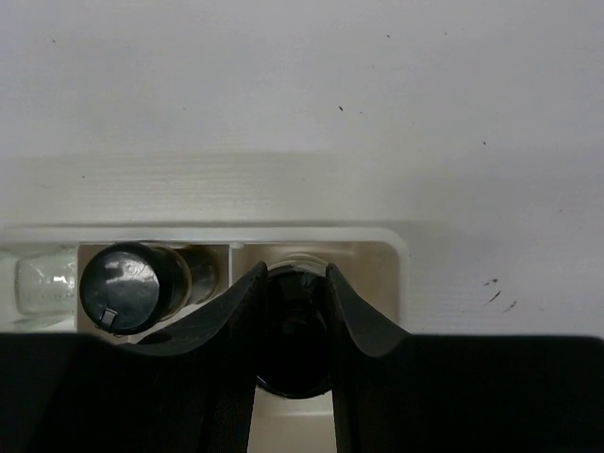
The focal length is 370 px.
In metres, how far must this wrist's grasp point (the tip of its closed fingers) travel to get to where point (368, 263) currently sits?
0.129

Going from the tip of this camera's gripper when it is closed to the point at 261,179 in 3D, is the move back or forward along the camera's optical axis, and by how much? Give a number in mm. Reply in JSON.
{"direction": "forward", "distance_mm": 123}

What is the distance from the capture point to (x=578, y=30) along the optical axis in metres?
0.276

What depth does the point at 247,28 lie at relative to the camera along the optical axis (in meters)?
0.276

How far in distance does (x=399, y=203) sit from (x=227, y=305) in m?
0.197

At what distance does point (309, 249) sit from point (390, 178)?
0.079 metres

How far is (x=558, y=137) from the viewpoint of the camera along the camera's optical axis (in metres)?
0.273

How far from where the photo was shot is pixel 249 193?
27.2 cm

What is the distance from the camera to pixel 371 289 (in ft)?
0.881

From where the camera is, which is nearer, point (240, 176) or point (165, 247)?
point (165, 247)

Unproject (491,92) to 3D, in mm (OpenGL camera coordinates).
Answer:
(135, 98, -274)

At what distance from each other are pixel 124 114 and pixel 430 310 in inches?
10.59

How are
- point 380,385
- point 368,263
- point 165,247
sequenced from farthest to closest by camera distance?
point 368,263 → point 165,247 → point 380,385

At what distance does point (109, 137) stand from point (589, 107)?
0.359m

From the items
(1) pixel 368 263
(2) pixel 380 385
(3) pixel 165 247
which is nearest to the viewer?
(2) pixel 380 385

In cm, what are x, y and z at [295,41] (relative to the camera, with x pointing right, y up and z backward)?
(-1.1, 13.7, -27.6)

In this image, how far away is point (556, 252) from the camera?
270 millimetres

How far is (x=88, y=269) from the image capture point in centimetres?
16.2

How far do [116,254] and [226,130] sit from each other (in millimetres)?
141

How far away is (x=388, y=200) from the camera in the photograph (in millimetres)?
272

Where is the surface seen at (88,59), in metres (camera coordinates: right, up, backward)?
(-0.167, 0.123, -0.275)

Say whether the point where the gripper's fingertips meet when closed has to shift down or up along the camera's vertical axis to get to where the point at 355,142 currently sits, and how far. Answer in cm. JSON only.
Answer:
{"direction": "up", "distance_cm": 7.9}

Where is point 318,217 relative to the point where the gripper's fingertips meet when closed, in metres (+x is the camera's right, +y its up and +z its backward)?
(0.012, 0.024, -0.122)

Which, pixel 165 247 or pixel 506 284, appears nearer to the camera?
pixel 165 247

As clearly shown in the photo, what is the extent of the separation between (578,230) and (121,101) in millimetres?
353

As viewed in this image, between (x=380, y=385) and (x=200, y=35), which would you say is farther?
(x=200, y=35)

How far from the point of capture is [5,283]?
0.264m
